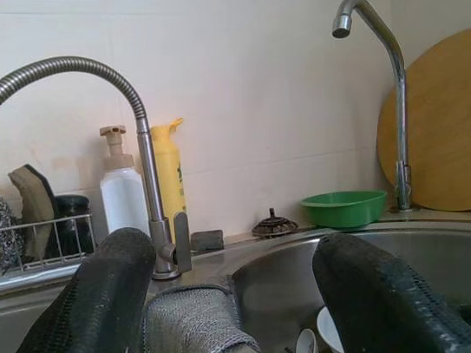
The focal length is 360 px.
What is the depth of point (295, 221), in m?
0.634
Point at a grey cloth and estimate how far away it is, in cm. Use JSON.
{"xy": [190, 323], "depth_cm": 31.3}
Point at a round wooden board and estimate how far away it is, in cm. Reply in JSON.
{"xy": [448, 77], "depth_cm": 58.5}
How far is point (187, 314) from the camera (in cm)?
33.0
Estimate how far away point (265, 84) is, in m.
0.606
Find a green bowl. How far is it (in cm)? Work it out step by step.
Position in the image: (350, 208)
Opposite edges: (306, 209), (383, 209)
Apparent size = 383 − 306 = 77 px
Real size ≈ 12.1 cm
Depth = focal length × real size ÷ apparent size = 360 × 12.1 ÷ 77 = 56.6 cm
